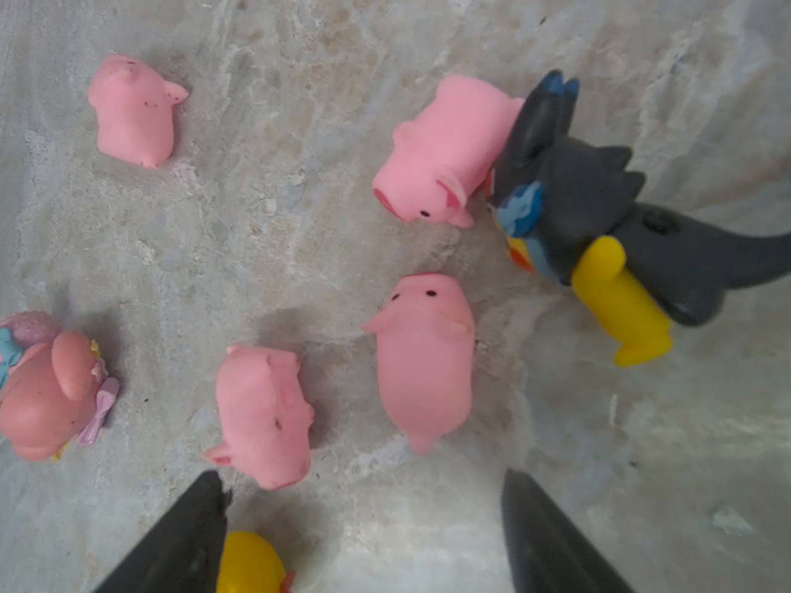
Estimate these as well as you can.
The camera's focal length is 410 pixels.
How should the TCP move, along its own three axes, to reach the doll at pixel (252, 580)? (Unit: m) left 0.039, down 0.062, forward 0.015
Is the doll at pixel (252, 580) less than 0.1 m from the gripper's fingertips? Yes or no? Yes.
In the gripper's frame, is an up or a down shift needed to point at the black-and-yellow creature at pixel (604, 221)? up
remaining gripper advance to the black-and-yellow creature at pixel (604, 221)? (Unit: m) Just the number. 0.026
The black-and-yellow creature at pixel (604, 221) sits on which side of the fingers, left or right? right
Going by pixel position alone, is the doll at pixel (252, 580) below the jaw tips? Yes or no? Yes.
